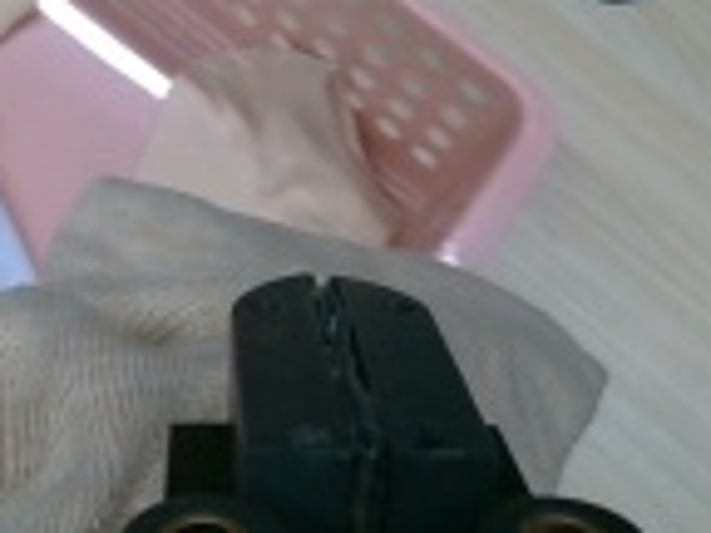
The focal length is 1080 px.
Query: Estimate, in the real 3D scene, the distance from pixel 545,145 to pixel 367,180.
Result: 0.08 m.
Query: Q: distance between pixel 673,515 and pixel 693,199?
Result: 0.11 m.
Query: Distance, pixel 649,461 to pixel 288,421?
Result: 0.30 m.
